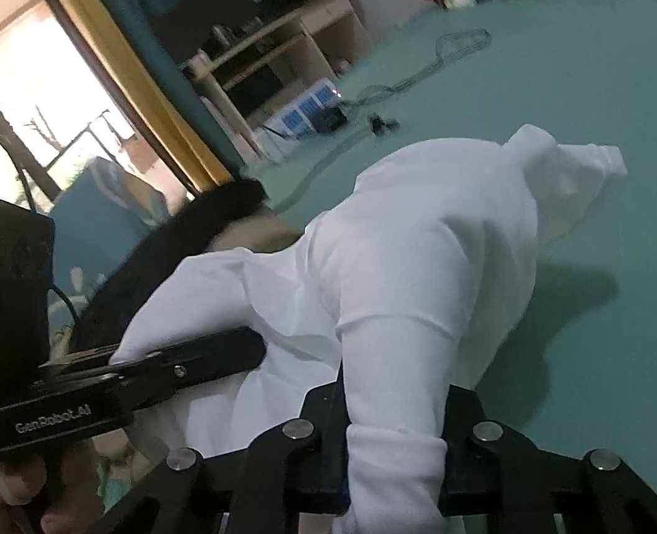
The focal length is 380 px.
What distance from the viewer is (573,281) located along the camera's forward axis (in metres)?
0.204

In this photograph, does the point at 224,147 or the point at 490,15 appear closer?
the point at 490,15

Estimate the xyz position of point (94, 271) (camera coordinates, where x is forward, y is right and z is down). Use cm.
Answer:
(91.6, -65.1, 1.4)

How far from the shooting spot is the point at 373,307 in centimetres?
8.9

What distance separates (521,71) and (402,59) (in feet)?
1.288

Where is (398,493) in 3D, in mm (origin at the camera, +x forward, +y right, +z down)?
(65, 12, 45)

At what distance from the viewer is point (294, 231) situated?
15.53 inches

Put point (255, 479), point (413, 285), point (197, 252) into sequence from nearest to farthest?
1. point (255, 479)
2. point (413, 285)
3. point (197, 252)

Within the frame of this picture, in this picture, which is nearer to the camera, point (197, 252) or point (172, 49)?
point (197, 252)

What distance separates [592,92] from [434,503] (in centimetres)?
44.3

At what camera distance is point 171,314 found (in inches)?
6.96

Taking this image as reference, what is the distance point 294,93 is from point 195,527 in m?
1.962

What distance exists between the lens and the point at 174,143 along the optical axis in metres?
1.452

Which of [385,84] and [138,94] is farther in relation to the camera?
[138,94]

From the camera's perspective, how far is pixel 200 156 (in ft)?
4.897

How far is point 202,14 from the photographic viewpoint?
1445 millimetres

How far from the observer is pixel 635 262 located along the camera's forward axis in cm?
18.1

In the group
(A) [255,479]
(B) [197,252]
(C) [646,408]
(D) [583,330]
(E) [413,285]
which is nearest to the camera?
(A) [255,479]

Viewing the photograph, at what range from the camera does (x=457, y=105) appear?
45.9 centimetres

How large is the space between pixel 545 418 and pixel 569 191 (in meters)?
0.116

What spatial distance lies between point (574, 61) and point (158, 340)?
55.6 cm

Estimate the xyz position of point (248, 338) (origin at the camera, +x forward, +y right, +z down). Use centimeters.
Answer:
(17.7, -3.8, 3.3)

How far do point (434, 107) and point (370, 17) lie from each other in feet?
5.364
